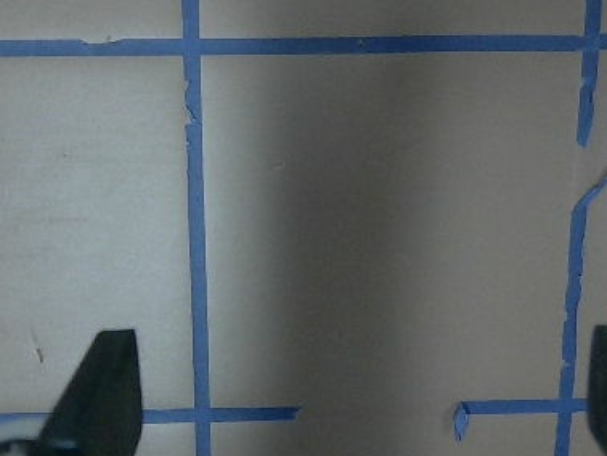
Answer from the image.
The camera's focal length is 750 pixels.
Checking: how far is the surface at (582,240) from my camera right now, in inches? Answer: Around 18.7 in.
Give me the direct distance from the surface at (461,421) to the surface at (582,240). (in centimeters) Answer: 14.2 cm or so.
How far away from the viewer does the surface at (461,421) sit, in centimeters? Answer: It's about 50.5 cm away.
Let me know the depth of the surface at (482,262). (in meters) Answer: About 0.477 m from the camera.
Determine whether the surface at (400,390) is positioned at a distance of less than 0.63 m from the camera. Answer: yes
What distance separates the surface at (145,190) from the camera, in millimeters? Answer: The surface at (145,190) sits about 456 mm away.
